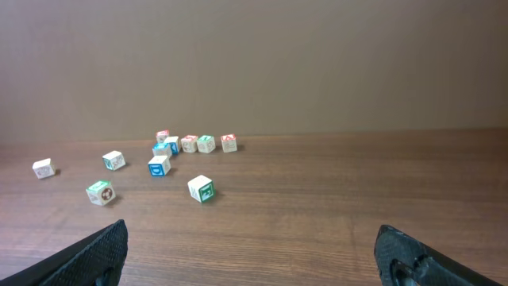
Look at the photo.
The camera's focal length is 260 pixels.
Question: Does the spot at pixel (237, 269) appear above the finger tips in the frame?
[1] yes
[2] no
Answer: [2]

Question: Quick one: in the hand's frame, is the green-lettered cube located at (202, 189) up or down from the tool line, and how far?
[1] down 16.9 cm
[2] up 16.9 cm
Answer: [1]

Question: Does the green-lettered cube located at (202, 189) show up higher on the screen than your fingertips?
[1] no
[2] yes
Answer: [2]

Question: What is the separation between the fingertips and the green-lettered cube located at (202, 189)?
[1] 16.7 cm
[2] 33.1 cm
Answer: [2]

